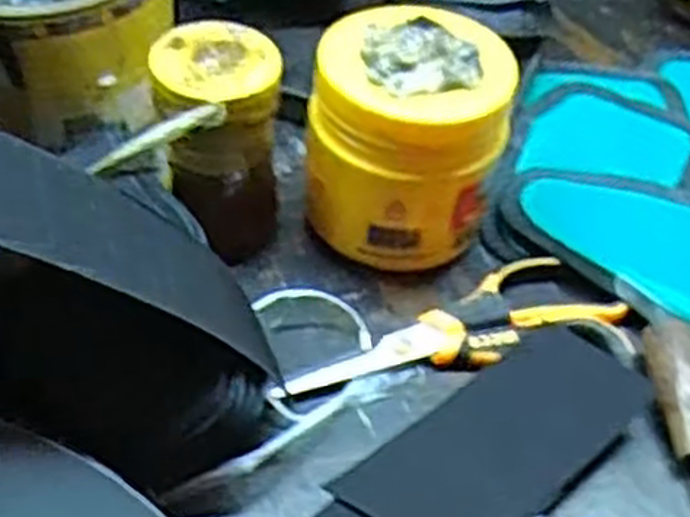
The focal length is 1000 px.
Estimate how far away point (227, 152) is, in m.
0.456
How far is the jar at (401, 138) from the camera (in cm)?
49.5
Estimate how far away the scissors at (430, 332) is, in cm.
48.3
